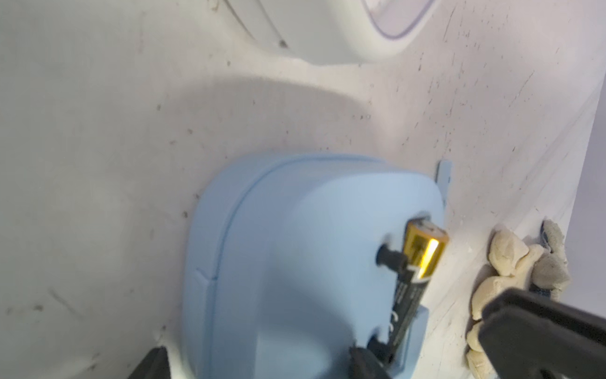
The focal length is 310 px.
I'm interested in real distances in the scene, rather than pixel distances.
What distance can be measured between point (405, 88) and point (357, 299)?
0.355 ft

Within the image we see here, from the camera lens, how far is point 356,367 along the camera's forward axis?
92mm

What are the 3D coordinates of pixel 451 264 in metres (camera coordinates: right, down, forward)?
(0.107, 0.052, 0.250)

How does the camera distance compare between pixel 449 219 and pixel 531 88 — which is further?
pixel 531 88

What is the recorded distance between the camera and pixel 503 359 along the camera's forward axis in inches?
4.31

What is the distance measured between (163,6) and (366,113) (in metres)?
0.093

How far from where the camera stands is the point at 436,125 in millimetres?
193

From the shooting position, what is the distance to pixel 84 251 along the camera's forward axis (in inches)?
2.96

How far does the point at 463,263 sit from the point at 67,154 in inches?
10.85

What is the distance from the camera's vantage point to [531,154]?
337 mm

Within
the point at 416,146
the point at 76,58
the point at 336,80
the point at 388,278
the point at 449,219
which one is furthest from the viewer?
the point at 449,219

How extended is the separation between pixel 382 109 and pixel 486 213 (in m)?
0.181

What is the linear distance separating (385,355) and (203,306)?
0.212 feet

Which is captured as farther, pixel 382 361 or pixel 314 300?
pixel 382 361

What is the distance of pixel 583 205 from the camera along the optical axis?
1.949 ft

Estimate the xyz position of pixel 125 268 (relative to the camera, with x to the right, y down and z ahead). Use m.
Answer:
(-0.051, 0.021, 0.084)

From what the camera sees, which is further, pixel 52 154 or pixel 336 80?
pixel 336 80

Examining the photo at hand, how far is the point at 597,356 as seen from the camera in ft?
0.317

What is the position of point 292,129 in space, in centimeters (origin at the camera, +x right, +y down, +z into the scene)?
(-0.5, -2.0, 11.5)

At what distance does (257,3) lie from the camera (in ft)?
0.264

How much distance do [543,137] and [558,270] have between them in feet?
0.451

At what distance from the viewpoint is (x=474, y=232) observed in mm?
272

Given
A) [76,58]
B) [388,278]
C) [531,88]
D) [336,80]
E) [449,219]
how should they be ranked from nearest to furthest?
[76,58]
[388,278]
[336,80]
[449,219]
[531,88]
